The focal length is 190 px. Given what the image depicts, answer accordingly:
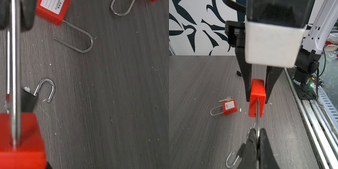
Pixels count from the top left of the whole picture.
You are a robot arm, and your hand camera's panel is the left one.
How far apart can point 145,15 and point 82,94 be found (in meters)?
0.166

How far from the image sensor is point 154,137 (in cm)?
34.3

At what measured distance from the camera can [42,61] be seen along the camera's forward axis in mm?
280

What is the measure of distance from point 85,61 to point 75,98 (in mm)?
55

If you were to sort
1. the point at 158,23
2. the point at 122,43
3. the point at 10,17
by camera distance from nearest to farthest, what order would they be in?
the point at 10,17, the point at 122,43, the point at 158,23

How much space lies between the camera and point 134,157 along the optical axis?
0.327 meters

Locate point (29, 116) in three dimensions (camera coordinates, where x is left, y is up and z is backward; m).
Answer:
(0.026, -0.014, -0.090)

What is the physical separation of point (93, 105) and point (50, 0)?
15.7cm

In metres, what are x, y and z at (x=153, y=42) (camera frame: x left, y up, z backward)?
(-0.102, 0.065, -0.360)

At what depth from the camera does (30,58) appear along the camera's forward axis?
272mm

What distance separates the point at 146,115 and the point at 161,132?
0.097 feet

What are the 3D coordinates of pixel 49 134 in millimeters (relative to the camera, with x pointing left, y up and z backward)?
(50, -65, -276)

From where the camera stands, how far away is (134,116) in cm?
33.3

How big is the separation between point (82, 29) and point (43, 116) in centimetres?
13.9

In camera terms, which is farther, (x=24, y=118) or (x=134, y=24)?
(x=134, y=24)

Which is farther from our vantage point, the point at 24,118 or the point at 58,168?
the point at 58,168

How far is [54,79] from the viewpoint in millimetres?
285

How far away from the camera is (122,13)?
0.342 m

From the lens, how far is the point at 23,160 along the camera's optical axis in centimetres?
6.5

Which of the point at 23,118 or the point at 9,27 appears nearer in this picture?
the point at 9,27

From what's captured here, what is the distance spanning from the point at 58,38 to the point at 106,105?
11.7cm

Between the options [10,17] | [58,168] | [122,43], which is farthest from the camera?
[122,43]

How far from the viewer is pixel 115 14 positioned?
0.336 meters
